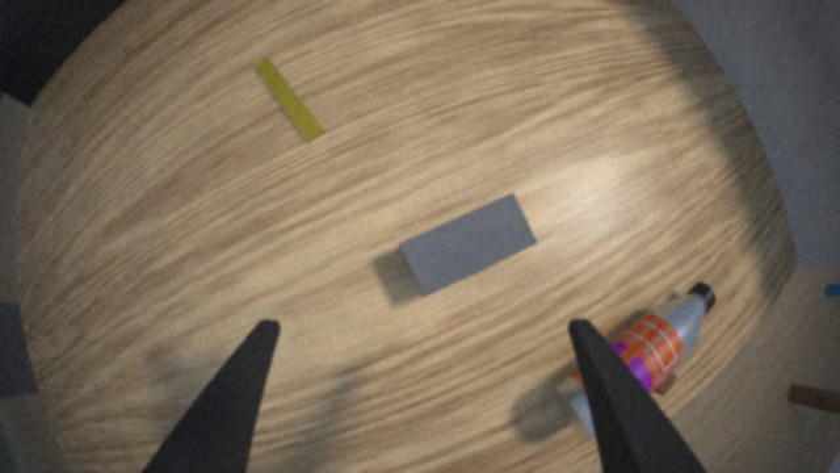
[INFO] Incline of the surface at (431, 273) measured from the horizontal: 0°
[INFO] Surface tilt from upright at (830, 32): 0°
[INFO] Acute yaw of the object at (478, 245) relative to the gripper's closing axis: 24°
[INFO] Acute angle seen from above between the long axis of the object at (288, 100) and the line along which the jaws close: 52°
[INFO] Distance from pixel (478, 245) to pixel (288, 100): 21.9 centimeters
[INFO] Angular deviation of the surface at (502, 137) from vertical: 90°
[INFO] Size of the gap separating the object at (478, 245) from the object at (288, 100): 12.4 centimeters
